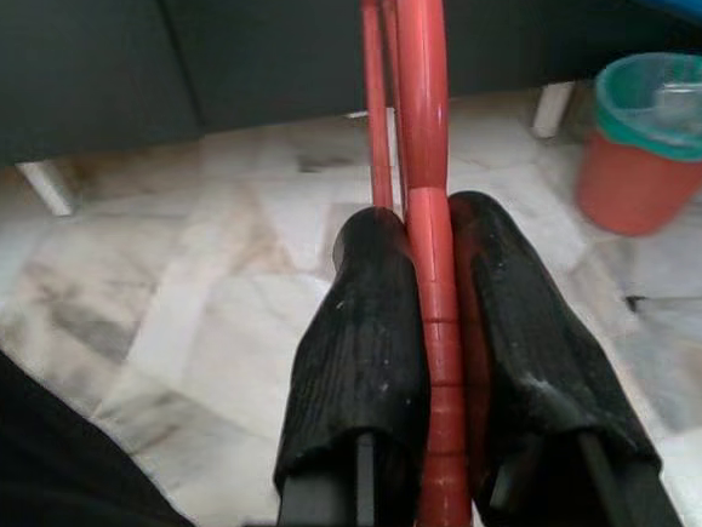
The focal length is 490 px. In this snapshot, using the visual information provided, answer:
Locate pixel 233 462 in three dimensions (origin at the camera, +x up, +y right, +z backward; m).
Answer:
(-0.310, -0.183, -0.766)

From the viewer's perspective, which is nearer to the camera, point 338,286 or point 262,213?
point 338,286

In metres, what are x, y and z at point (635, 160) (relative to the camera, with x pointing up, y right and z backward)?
(0.177, 0.489, -0.830)

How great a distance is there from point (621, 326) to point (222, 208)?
82.5 cm

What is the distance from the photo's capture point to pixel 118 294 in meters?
0.956

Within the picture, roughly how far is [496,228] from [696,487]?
2.755 ft

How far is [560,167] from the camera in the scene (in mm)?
1095

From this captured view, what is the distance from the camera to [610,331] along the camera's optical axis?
2.786 feet

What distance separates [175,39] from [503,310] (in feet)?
2.805

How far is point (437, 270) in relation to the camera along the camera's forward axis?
76mm

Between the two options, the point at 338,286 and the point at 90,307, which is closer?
the point at 338,286

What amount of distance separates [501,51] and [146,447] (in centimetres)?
90.3

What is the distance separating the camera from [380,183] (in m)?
0.130

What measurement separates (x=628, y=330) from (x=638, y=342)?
2.5 cm

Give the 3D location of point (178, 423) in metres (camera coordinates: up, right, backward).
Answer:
(-0.262, -0.282, -0.804)

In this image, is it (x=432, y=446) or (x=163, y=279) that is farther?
(x=163, y=279)

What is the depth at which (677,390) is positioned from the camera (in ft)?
2.575

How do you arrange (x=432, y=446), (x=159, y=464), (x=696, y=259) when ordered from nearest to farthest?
(x=432, y=446) < (x=159, y=464) < (x=696, y=259)

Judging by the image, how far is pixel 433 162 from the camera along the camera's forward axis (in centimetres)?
8.4

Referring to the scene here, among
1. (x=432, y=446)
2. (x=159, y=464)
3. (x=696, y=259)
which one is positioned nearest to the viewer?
(x=432, y=446)

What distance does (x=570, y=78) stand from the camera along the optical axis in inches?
36.64

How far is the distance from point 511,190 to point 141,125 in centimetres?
75.2

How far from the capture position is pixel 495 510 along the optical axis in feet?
0.207
